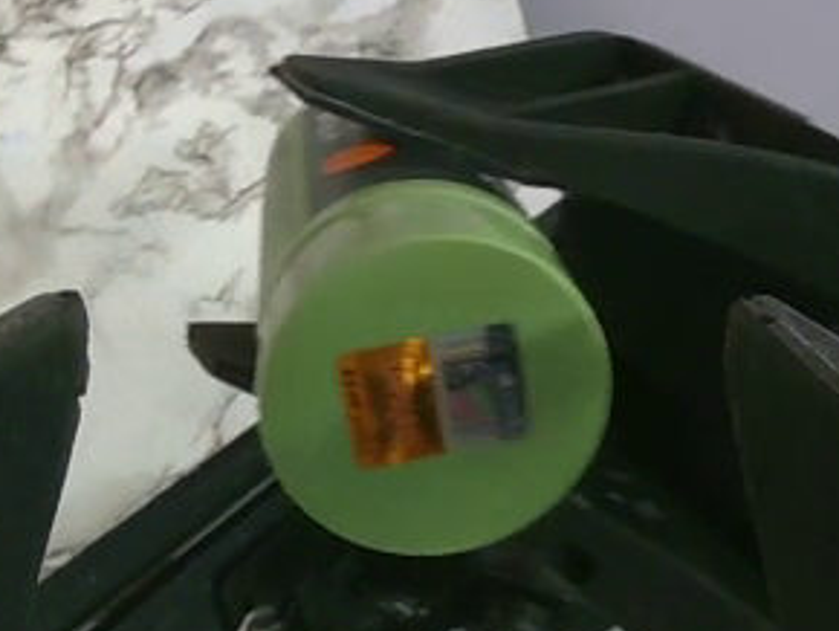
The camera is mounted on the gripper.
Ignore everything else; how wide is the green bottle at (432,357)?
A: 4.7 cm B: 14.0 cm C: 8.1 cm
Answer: A
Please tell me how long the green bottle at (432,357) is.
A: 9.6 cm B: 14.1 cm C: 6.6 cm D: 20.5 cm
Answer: C
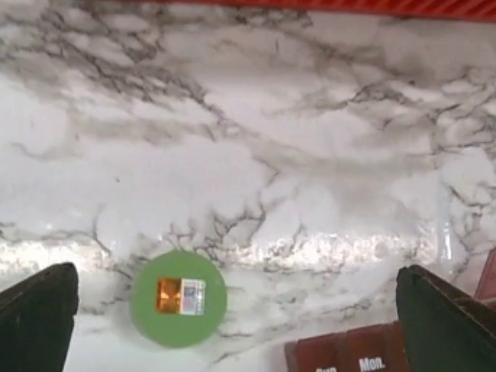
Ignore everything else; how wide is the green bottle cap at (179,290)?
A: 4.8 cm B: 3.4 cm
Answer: A
